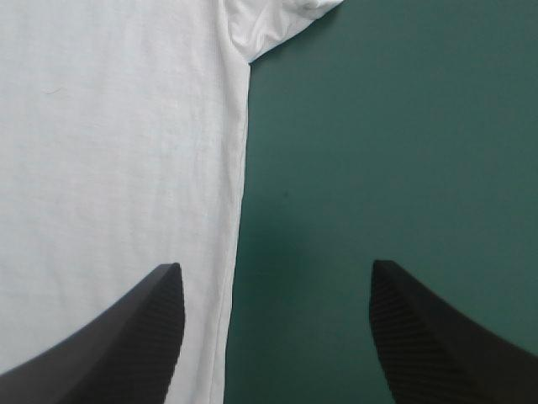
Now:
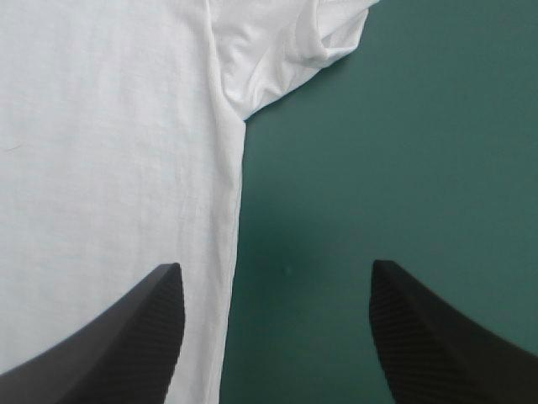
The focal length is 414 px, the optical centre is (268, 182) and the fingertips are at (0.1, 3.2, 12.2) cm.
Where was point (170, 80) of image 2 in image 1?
[185, 32]
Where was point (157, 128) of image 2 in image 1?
[174, 72]
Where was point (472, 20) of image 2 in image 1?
out of view
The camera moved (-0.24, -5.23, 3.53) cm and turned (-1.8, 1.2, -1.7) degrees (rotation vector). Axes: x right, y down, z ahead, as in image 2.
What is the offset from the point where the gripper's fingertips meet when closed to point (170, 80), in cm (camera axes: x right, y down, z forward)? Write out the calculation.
Same point in image 1: (185, 32)
Lens distortion: small
Without the rotation = (185, 32) rotated by (1.8, -1.2, 1.7) degrees = (180, 14)
Parallax in y = 14 - 80 = -66 px
Pixels from centre = 14 - 182 = -168 px
Depth = (focal length × move down - pixels from centre × move ahead) / parallax = (414 × (-5.23) - (-168) × 3.53) / (-66) = (-2165.22 - (-593.04)) / (-66) = -1572.18 / (-66) = 23.8 cm
Right of the camera = (x - centre x) × depth / focal length = (170 - 268) × 23.8 / 414 = -5.6 cm
Down from the camera = (y - centre y) × depth / focal length = (80 - 182) × 23.8 / 414 = -5.9 cm
From the fingertips = (right, down, depth) - fingertips = (-5.6, -5.9, 23.8) - (0.1, 3.2, 12.2) = (-5.7, -9.1, 11.6) cm
Between the fingers? no
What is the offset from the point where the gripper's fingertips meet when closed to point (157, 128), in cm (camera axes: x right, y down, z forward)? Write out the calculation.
Same point in image 1: (174, 72)
Lens distortion: small
Without the rotation = (174, 72) rotated by (1.8, -1.2, 1.7) degrees = (167, 54)
Parallax in y = 54 - 128 = -74 px
Pixels from centre = 54 - 182 = -128 px
Depth = (focal length × move down - pixels from centre × move ahead) / parallax = (414 × (-5.23) - (-128) × 3.53) / (-74) = (-2165.22 - (-451.84)) / (-74) = -1713.38 / (-74) = 23.2 cm
Right of the camera = (x - centre x) × depth / focal length = (157 - 268) × 23.2 / 414 = -6.2 cm
Down from the camera = (y - centre y) × depth / focal length = (128 - 182) × 23.2 / 414 = -3.0 cm
From the fingertips = (right, down, depth) - fingertips = (-6.2, -3.0, 23.2) - (0.1, 3.2, 12.2) = (-6.3, -6.2, 11.0) cm
Between the fingers? no
